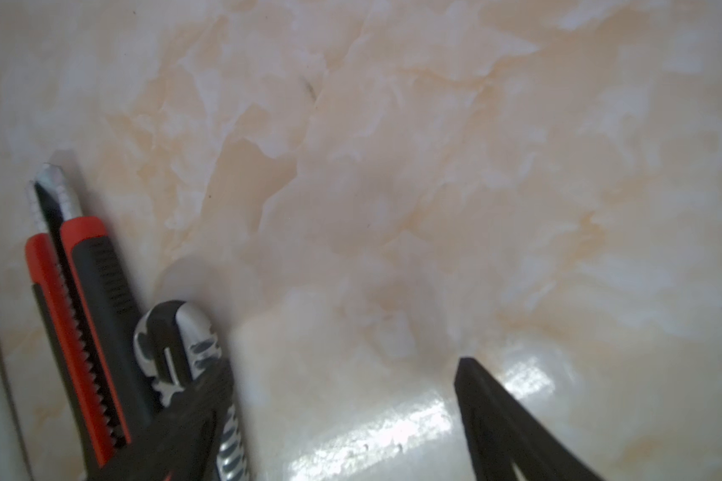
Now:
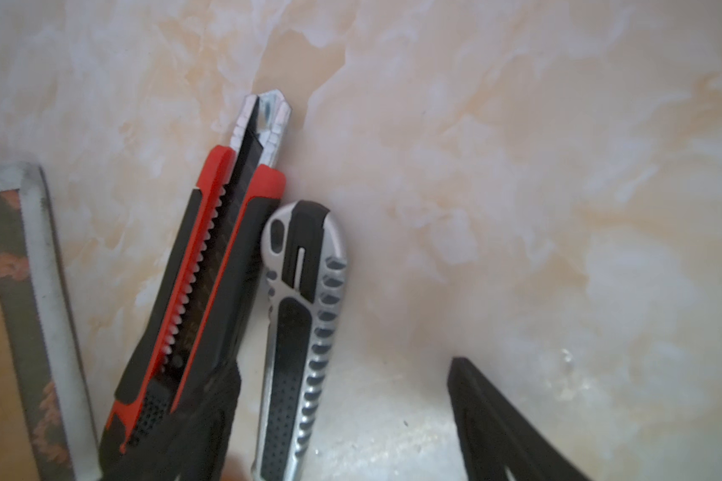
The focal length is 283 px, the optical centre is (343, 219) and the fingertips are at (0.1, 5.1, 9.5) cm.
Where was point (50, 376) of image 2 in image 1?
out of view
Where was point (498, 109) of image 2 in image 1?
[431, 227]
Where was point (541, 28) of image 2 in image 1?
[466, 162]
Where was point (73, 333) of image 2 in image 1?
[15, 424]
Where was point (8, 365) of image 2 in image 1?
out of view
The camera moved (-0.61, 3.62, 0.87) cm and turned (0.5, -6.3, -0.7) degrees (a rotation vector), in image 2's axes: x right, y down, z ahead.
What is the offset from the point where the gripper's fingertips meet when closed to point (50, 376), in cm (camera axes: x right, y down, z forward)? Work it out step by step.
Match in image 1: out of view, so can't triangulate
Estimated depth ≈ 13.9 cm
Right of the camera ≈ -14.4 cm
Down from the camera ≈ 7.2 cm
Offset = (right, down, depth) - fingertips = (-14.4, 7.2, 13.9) - (0.1, 5.1, 9.5) = (-14.5, 2.1, 4.4) cm
Would closing now pinch that exact spot? no
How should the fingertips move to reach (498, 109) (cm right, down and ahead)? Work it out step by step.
Match in image 1: (431, 227)
Lens distortion: small
Without the rotation = (431, 227) rotated by (-0.5, 6.3, 0.7) degrees = (466, 231)
Parallax in y = 231 - 109 = 122 px
Pixels from centre = 231 - 219 = 12 px
Depth = (focal length · move down - pixels from centre · move ahead) / parallax = (283 · 3.62 - 12 · 0.87) / 122 = (1024.46 - 10.44) / 122 = 1014.02 / 122 = 8.3 cm
Right of the camera ≈ 4.5 cm
Down from the camera ≈ -3.0 cm
Offset = (right, down, depth) - fingertips = (4.5, -3.0, 8.3) - (0.1, 5.1, 9.5) = (4.4, -8.1, -1.2) cm
Would closing now pinch that exact spot? no
